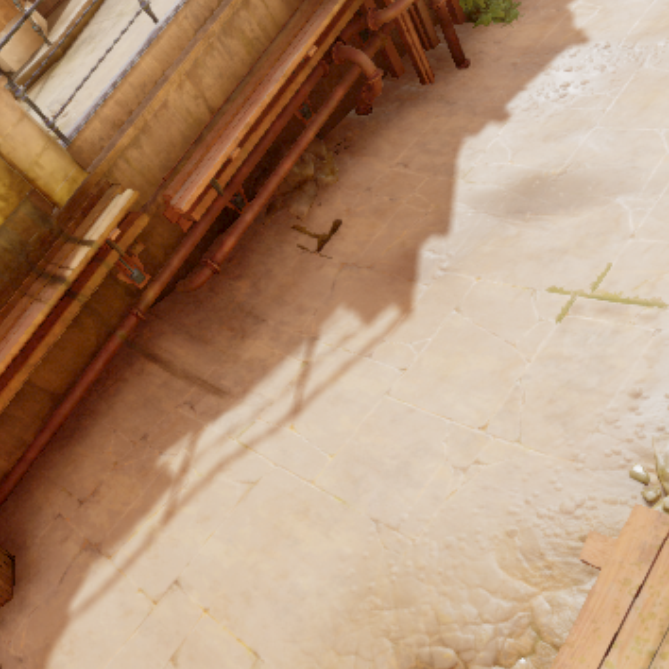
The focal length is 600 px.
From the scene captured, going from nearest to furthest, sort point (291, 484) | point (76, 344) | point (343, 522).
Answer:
1. point (343, 522)
2. point (291, 484)
3. point (76, 344)

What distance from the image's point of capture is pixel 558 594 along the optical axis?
382cm

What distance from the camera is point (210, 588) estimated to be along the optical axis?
4884 millimetres

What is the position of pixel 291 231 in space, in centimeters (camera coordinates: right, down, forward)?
(-56, -126, 801)

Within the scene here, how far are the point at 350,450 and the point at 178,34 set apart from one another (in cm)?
514

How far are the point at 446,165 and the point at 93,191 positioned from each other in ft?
14.0

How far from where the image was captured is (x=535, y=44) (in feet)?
30.0

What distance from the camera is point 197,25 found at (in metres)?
7.46

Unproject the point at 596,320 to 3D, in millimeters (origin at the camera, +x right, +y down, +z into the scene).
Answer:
(2309, -84, 5513)

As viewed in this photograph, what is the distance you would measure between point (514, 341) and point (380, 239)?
241 cm

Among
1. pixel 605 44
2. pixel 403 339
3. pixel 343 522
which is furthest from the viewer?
pixel 605 44

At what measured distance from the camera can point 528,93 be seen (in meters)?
8.44

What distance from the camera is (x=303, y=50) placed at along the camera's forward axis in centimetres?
755

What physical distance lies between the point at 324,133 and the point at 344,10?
1.45m

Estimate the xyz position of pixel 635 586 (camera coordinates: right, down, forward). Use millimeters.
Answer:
(1700, 1437, 3308)

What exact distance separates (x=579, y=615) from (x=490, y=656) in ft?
2.24

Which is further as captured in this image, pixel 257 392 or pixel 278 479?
pixel 257 392

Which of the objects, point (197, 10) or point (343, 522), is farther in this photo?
point (197, 10)

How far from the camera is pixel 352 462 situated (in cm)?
539

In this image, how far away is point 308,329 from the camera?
6.90 metres

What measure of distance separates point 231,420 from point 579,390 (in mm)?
3356

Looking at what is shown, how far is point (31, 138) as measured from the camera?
6294mm

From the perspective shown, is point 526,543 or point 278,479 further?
point 278,479
